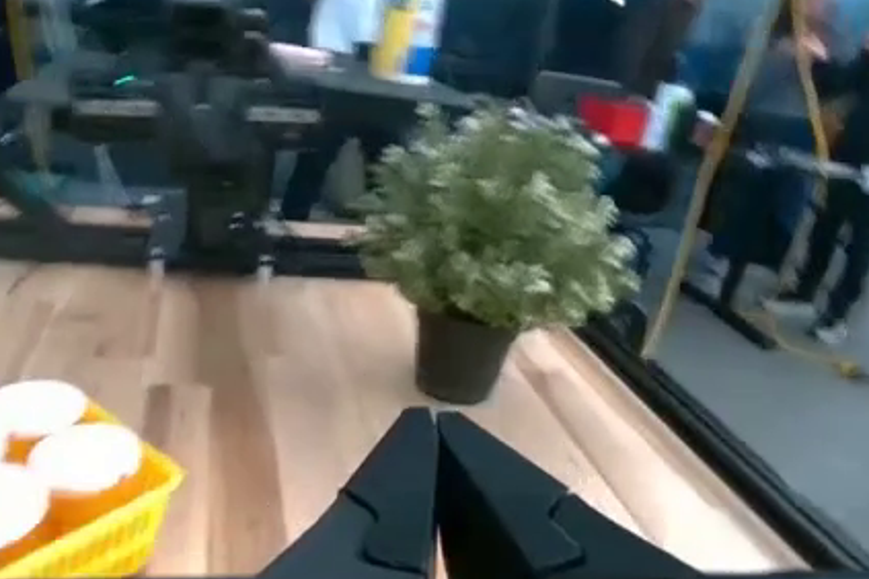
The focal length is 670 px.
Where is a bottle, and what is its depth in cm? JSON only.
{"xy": [31, 407], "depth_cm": 33.2}
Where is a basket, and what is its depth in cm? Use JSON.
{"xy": [105, 551], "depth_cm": 29.6}
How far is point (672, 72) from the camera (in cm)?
281.4
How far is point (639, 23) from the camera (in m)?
2.88
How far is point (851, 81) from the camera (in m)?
2.70
